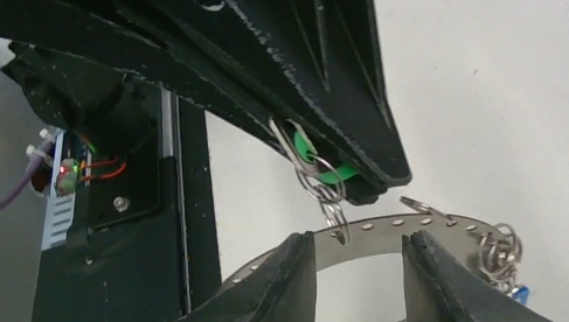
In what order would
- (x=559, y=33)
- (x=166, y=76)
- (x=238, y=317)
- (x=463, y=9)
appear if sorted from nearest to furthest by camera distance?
(x=238, y=317)
(x=166, y=76)
(x=559, y=33)
(x=463, y=9)

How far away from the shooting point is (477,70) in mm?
481

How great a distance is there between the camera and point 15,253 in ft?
1.661

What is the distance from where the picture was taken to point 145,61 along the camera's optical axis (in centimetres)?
14.7

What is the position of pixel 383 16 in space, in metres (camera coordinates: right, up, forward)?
(0.111, 0.164, 0.561)

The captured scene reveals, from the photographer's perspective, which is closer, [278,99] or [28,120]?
[278,99]

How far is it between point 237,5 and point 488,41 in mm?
440

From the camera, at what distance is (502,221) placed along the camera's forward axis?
384mm

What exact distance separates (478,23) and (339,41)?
41.3cm

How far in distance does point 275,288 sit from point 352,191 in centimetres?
6.8

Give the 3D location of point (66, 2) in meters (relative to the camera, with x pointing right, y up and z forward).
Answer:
(-0.053, 0.039, 0.132)

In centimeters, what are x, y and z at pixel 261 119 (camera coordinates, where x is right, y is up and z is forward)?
(-0.7, 1.2, 15.1)

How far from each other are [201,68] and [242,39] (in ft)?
0.057

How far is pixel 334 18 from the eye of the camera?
16.8 cm

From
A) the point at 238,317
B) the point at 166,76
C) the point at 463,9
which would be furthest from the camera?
the point at 463,9

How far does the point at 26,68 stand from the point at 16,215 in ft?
0.581

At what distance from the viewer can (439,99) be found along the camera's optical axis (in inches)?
18.59

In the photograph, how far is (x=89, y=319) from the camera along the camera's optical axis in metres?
0.438

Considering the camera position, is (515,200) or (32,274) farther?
(32,274)

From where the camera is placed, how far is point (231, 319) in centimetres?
8.5

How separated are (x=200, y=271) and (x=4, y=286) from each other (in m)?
0.186

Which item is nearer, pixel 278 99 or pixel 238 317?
pixel 238 317

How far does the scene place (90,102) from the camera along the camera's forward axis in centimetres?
46.4
